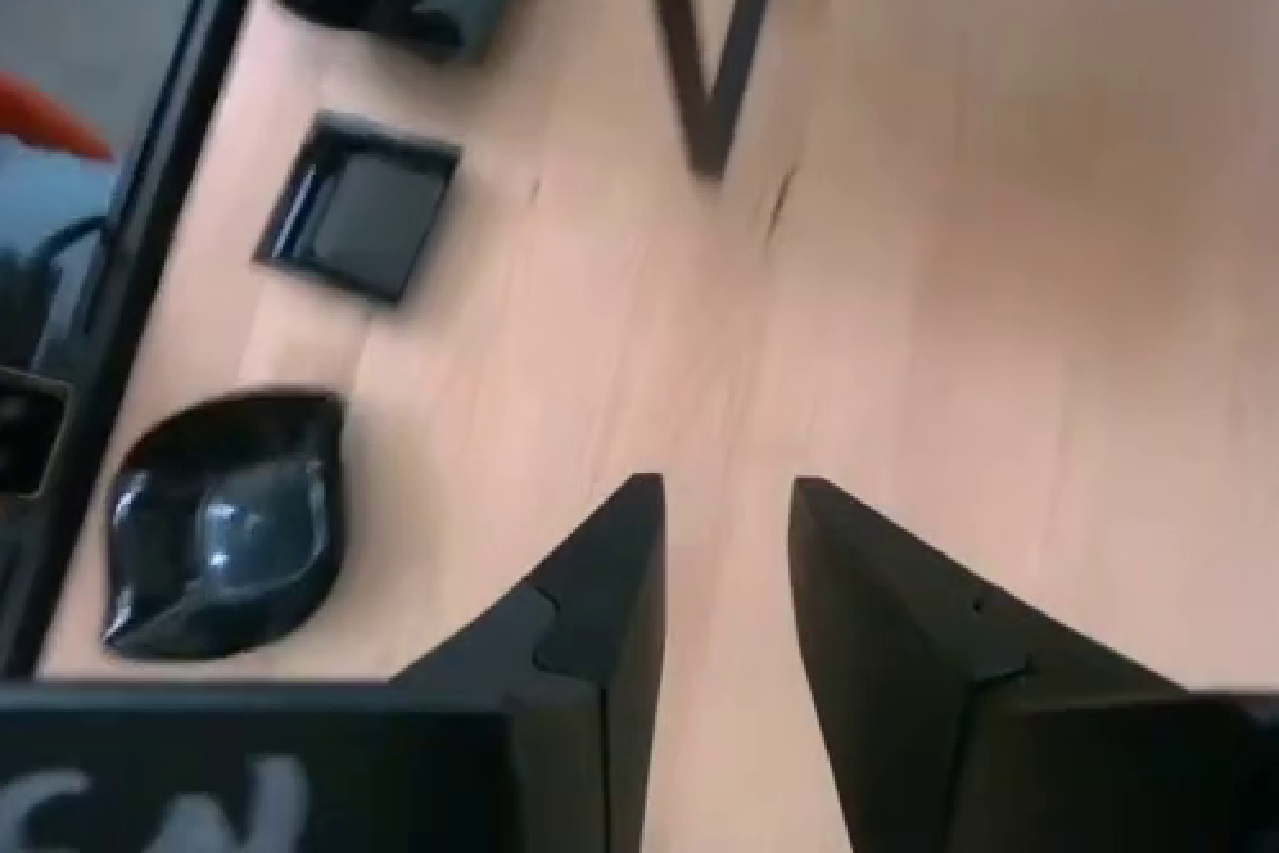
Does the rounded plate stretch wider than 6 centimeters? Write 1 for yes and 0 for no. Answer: 1
